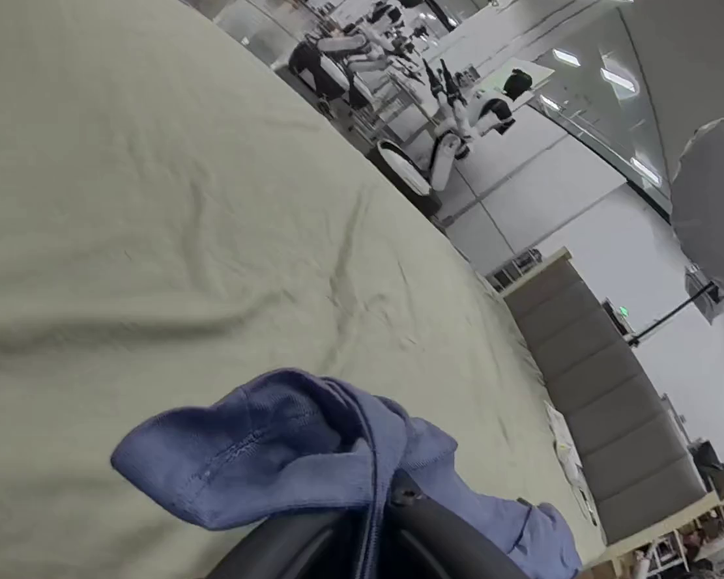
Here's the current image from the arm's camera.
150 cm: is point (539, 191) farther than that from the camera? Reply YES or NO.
YES
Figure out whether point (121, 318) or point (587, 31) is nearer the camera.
point (121, 318)
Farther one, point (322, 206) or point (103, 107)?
point (322, 206)
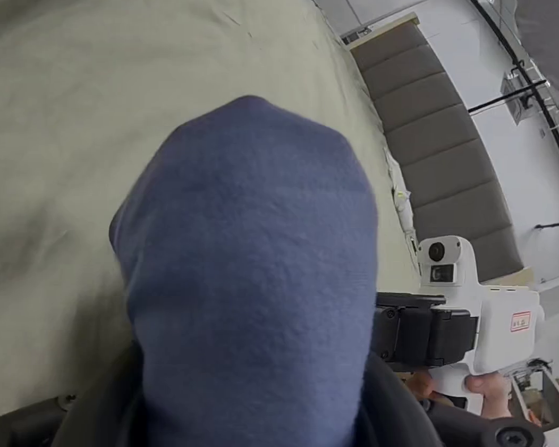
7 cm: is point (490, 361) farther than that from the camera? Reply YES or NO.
YES
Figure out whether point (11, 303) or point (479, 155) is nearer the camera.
point (11, 303)
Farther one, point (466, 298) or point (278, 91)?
point (278, 91)
